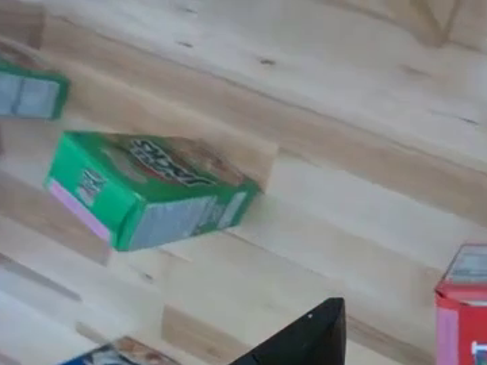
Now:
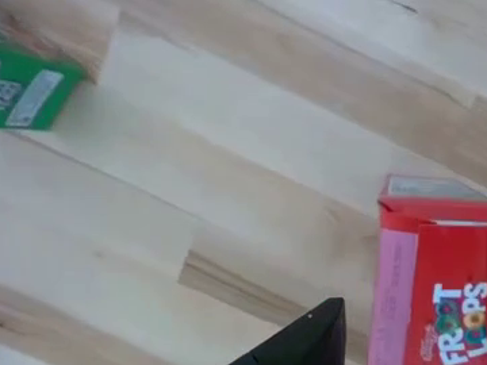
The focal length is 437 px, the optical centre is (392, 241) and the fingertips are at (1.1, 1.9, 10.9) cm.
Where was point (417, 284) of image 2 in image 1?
[460, 342]
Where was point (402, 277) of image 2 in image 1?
[451, 337]
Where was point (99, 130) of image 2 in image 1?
[269, 224]
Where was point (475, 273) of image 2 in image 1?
out of view
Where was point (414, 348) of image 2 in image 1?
out of view
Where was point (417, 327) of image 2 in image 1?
out of view
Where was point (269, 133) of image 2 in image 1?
[377, 219]
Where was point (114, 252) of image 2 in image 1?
[277, 304]
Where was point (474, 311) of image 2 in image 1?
out of view
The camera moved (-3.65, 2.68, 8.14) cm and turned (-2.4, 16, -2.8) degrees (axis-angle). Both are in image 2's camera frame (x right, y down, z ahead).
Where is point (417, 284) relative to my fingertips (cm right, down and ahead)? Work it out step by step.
Match in image 1: (460, 342)
Lens distortion: small
Without the rotation = (460, 342) rotated by (2.4, -16, 2.8) degrees = (333, 323)
Parallax in x = 333 - 417 = -84 px
Pixels from centre = 333 - 392 = -59 px
Depth = (focal length × move right - pixels from centre × move ahead) / parallax = (437 × (-3.65) - (-59) × 8.14) / (-84) = (-1595.05 - (-480.26)) / (-84) = -1114.79 / (-84) = 13.3 cm
Right of the camera = (x - centre x) × depth / focal length = (417 - 392) × 13.3 / 437 = 0.8 cm
Down from the camera = (y - centre y) × depth / focal length = (284 - 241) × 13.3 / 437 = 1.3 cm
Offset = (right, down, depth) - fingertips = (0.8, 1.3, 13.3) - (1.1, 1.9, 10.9) = (-0.3, -0.6, 2.4) cm
Between the fingers? no
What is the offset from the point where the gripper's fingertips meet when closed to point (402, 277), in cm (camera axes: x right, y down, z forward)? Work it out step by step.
Match in image 1: (451, 337)
Lens distortion: small
Without the rotation = (451, 337) rotated by (2.4, -16, 2.8) degrees = (324, 318)
Parallax in x = 324 - 402 = -78 px
Pixels from centre = 324 - 392 = -68 px
Depth = (focal length × move right - pixels from centre × move ahead) / parallax = (437 × (-3.65) - (-68) × 8.14) / (-78) = (-1595.05 - (-553.52)) / (-78) = -1041.53 / (-78) = 13.4 cm
Right of the camera = (x - centre x) × depth / focal length = (402 - 392) × 13.4 / 437 = 0.3 cm
Down from the camera = (y - centre y) × depth / focal length = (277 - 241) × 13.4 / 437 = 1.1 cm
Offset = (right, down, depth) - fingertips = (0.3, 1.1, 13.4) - (1.1, 1.9, 10.9) = (-0.8, -0.8, 2.5) cm
Between the fingers? no
